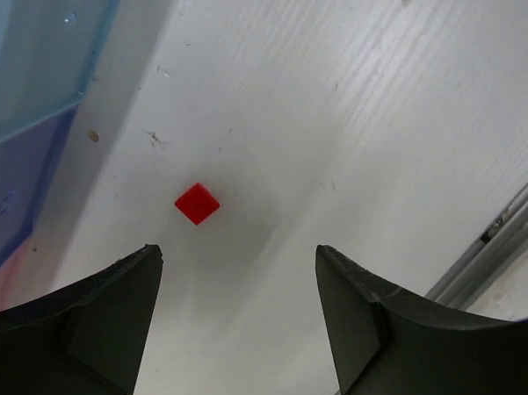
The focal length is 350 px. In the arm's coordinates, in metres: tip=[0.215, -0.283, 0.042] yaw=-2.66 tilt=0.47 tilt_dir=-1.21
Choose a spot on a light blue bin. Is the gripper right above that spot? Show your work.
Light blue bin: pixel (31, 61)
Spot straight below the gripper: (234, 223)
Gap right in the picture ≈ -0.053 m
Gap up in the picture ≈ 0.077 m
Picture right, in the arm's axes = (cos(yaw), sin(yaw)) = (cos(-2.66), sin(-2.66)) = (-0.886, -0.463)
Picture up, in the arm's axes = (-sin(yaw), cos(yaw)) = (0.463, -0.886)
Move = gap right · picture right + gap up · picture up = -0.053 · (-0.886, -0.463) + 0.077 · (0.463, -0.886) = (0.083, -0.044) m
Goal = tip + move = (0.215, -0.283) + (0.083, -0.044) = (0.298, -0.327) m
Length of the move = √(0.083² + (-0.044)²) = 0.094 m
Lined up (within 0.02 m)? 0.094 ≥ 0.02, so no
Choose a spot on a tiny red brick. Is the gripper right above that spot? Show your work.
Tiny red brick: pixel (197, 204)
Spot straight below the gripper: (234, 223)
Gap right in the picture ≈ -0.018 m
Gap up in the picture ≈ 0.014 m
Picture right, in the arm's axes = (cos(yaw), sin(yaw)) = (cos(-2.66), sin(-2.66)) = (-0.886, -0.463)
Picture up, in the arm's axes = (-sin(yaw), cos(yaw)) = (0.463, -0.886)
Move = gap right · picture right + gap up · picture up = -0.018 · (-0.886, -0.463) + 0.014 · (0.463, -0.886) = (0.022, -0.004) m
Goal = tip + move = (0.215, -0.283) + (0.022, -0.004) = (0.237, -0.287) m
Length of the move = √(0.022² + (-0.004)²) = 0.022 m
Lined up (within 0.02 m)? 0.022 ≥ 0.02, so no
